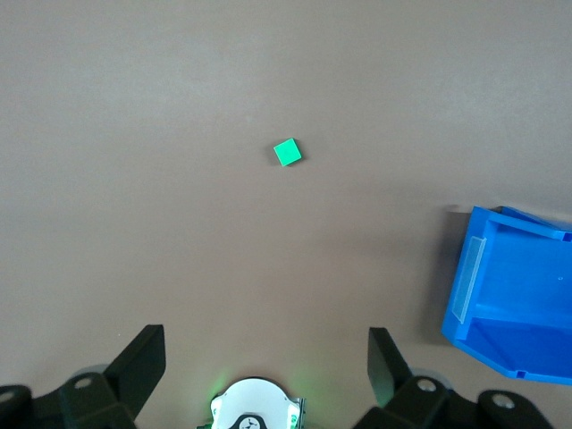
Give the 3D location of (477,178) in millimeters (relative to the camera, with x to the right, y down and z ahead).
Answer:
(322, -68, 586)

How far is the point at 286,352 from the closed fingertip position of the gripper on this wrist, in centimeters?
56.0

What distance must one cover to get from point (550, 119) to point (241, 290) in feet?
1.978

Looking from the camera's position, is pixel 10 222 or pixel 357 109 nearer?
pixel 357 109

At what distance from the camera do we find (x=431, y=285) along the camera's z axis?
63.6 cm

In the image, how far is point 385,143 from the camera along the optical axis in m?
0.580

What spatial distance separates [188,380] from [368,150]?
581 millimetres

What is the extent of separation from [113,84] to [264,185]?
30.8 cm

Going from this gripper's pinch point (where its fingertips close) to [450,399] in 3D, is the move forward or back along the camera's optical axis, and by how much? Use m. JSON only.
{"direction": "back", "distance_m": 0.063}

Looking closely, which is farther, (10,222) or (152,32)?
(10,222)

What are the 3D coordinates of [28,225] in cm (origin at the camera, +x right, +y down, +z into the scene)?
(-49.5, 1.4, 65.2)

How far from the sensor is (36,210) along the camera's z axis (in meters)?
0.644

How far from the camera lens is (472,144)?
57.3 centimetres

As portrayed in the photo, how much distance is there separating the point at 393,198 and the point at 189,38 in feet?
1.417

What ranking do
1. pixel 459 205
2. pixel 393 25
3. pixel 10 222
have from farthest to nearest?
pixel 10 222, pixel 459 205, pixel 393 25

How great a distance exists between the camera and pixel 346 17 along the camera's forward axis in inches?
21.18

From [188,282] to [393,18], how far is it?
0.576 meters

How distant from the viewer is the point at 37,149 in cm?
61.7

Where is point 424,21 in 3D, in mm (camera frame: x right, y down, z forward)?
(212, -306, 534)

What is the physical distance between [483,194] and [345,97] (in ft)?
0.946

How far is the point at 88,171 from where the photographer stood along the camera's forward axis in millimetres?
620

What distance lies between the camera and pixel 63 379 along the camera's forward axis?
730 mm

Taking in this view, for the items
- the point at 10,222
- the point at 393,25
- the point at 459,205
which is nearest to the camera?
the point at 393,25

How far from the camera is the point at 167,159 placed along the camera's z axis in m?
0.607

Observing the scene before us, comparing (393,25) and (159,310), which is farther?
(159,310)

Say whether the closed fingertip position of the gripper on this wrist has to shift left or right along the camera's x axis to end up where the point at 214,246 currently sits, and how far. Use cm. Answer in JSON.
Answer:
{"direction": "left", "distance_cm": 12.8}

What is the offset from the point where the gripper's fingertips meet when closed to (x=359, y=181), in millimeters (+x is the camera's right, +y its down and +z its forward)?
(133, -125, 434)
